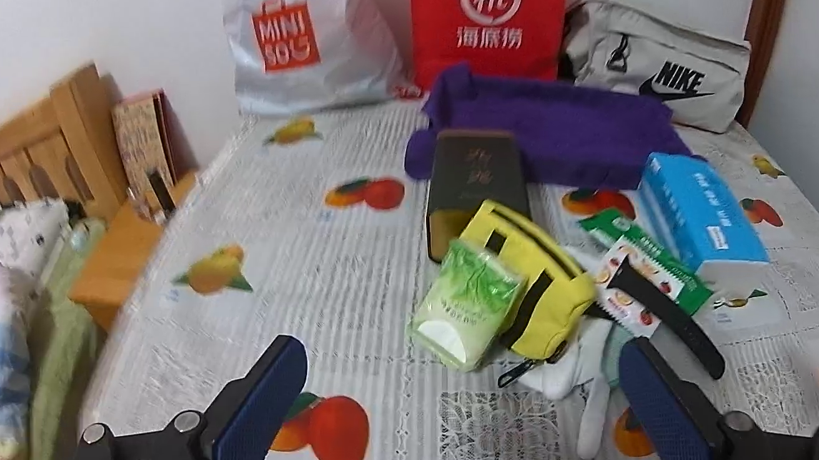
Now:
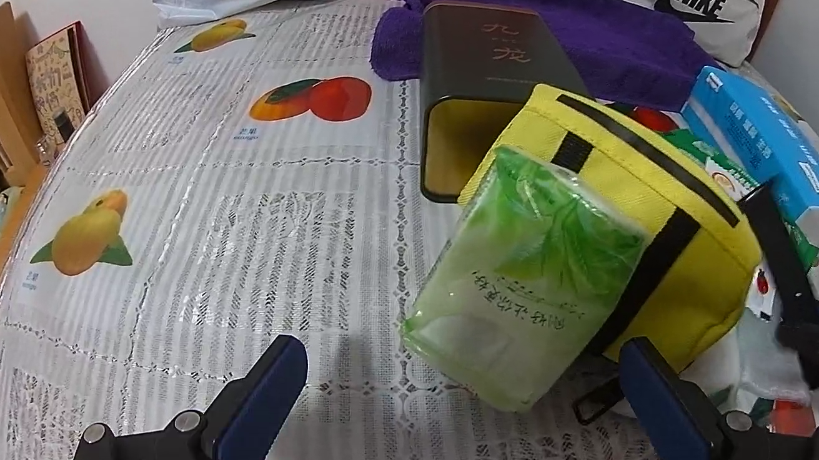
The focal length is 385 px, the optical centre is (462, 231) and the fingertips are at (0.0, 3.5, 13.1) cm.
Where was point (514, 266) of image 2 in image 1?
[456, 296]
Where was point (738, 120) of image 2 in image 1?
[667, 197]
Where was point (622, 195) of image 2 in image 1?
[518, 262]
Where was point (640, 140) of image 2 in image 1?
[529, 234]
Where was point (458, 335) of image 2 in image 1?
[433, 331]
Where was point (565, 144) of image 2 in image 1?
[492, 236]
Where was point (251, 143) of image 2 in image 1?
[328, 222]
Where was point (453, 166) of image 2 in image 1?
[446, 243]
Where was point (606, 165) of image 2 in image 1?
[512, 247]
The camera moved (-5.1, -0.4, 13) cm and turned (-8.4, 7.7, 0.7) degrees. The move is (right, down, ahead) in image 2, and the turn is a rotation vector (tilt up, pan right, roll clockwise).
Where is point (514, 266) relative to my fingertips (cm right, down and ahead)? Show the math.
Match in image 1: (456, 296)
Lens distortion: small
Without the rotation = (456, 296) rotated by (8.4, -7.7, -0.7) degrees = (405, 240)
Shift in x = 405 - 514 = -109 px
Pixels from centre = 405 - 462 = -57 px
Depth = (focal length * move right - pixels from centre * move ahead) / shift = (385 * (-5.1) - (-57) * 13) / (-109) = (-1963.5 - (-741)) / (-109) = -1222.5 / (-109) = 11.2 cm
Right of the camera = (x - centre x) * depth / focal length = (514 - 462) * 11.2 / 385 = 1.5 cm
Down from the camera = (y - centre y) * depth / focal length = (266 - 231) * 11.2 / 385 = 1.0 cm
From the fingertips = (right, down, depth) - fingertips = (1.5, 1.0, 11.2) - (0.0, 3.5, 13.1) = (1.5, -2.5, -1.9) cm
Between the fingers? no
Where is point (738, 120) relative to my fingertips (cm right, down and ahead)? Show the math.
Match in image 1: (667, 197)
Lens distortion: too large to triangulate
Estimated depth: about 22.0 cm
Right of the camera: about 20.2 cm
Down from the camera: about -8.1 cm
From the fingertips = (right, down, depth) - fingertips = (20.2, -8.1, 22.0) - (0.0, 3.5, 13.1) = (20.2, -11.6, 8.9) cm
Between the fingers? no
